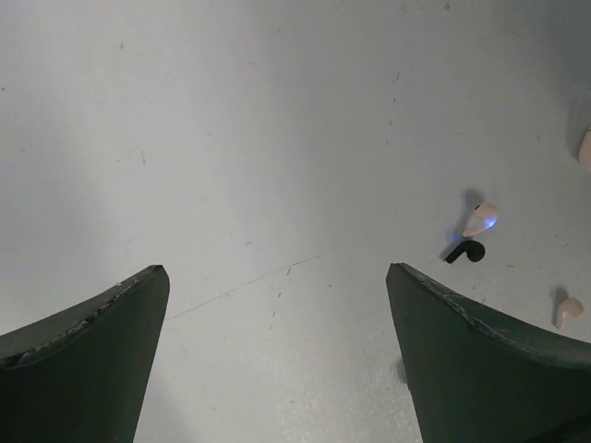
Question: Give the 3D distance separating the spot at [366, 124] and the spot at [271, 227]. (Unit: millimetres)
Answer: 98mm

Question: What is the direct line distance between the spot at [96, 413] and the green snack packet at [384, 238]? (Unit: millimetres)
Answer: not in the image

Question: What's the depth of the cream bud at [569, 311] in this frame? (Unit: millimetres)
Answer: 369mm

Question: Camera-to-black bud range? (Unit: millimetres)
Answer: 319mm

